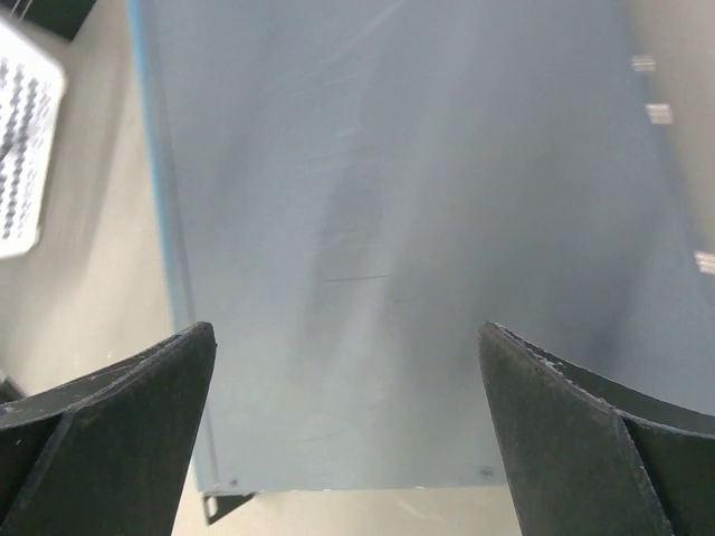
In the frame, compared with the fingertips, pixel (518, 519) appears lower.
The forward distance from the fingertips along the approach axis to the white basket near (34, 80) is 32 centimeters.
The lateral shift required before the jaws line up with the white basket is 30 centimeters left.
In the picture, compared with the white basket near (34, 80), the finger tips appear lower.
